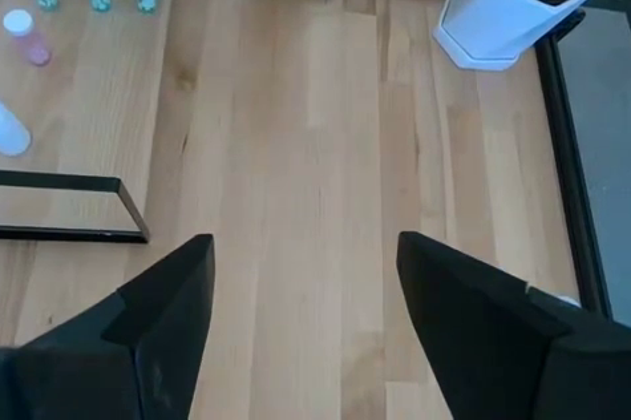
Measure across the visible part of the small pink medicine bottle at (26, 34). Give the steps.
Physical span ≈ 6.4 cm
Edge pixels: (10, 10), (45, 63)
Apparent span = √((45 − 10)² + (63 − 10)²) = 64 px
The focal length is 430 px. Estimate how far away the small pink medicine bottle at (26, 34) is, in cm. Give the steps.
Depth = focal length × physical span / apparent span = 430 × 6.4 / 64 = 43.0 cm
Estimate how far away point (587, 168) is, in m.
1.619
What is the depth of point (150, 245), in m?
0.466
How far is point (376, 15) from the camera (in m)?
0.615
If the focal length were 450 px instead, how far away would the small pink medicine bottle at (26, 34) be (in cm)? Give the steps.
Depth = focal length × physical span / apparent span = 450 × 6.4 / 64 = 45.0 cm
